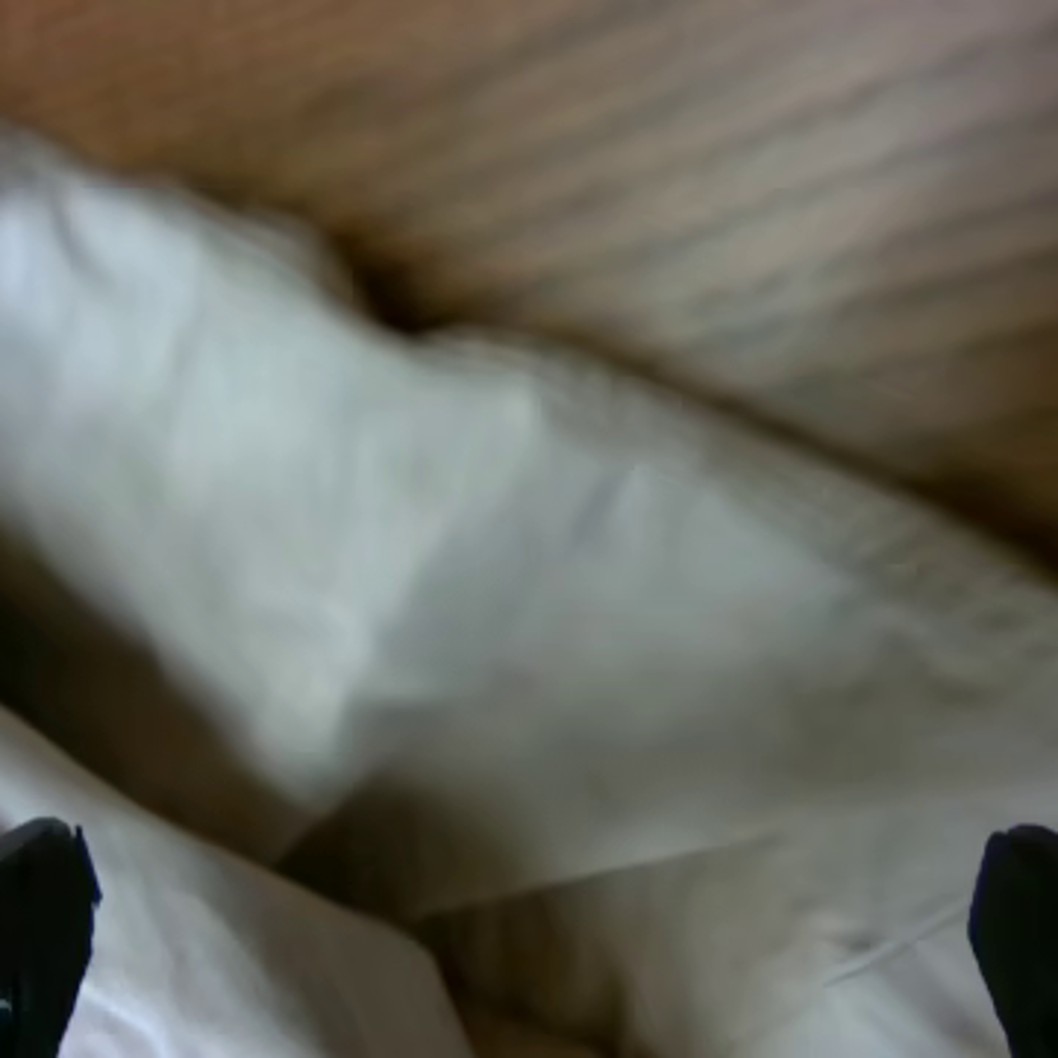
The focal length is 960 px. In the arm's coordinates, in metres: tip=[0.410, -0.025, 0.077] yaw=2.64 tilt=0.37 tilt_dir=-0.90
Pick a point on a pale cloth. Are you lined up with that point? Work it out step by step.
Pale cloth: pixel (615, 692)
Going straight down, the gripper lands at: (693, 599)
Offset right in the picture: about -0.014 m
Offset up in the picture: about -0.021 m
Picture right, in the arm's axes = (cos(yaw), sin(yaw)) = (cos(2.64), sin(2.64)) = (-0.877, 0.481)
Picture up, in the arm's axes = (-sin(yaw), cos(yaw)) = (-0.481, -0.877)
Move = offset right * picture right + offset up * picture up = -0.014 * (-0.877, 0.481) + (-0.021) * (-0.481, -0.877) = (0.022, 0.012) m
Target = tip + move = (0.410, -0.025) + (0.022, 0.012) = (0.432, -0.013) m
Length of the move = sqrt(0.022^2 + 0.012^2) = 0.025 m
Lined up (within 0.02 m)? 0.025 >= 0.02, so no
